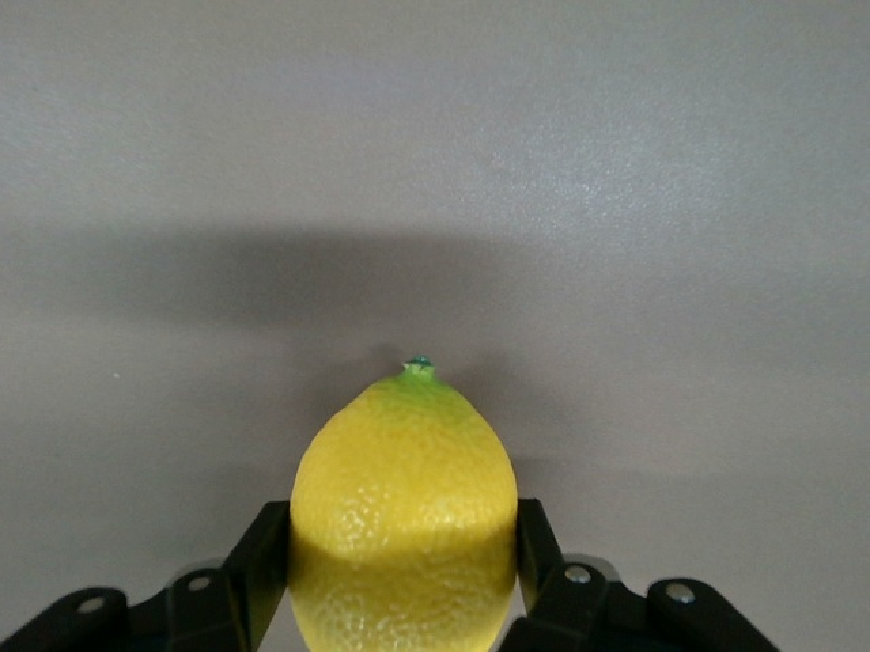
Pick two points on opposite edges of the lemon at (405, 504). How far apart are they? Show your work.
True span ~ 5.8 cm
Opposite edges: (290, 504), (515, 504)
Span in pixels = 515 - 290 = 225 px
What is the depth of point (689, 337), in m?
0.158
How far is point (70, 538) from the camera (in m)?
0.176
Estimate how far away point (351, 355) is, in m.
0.161
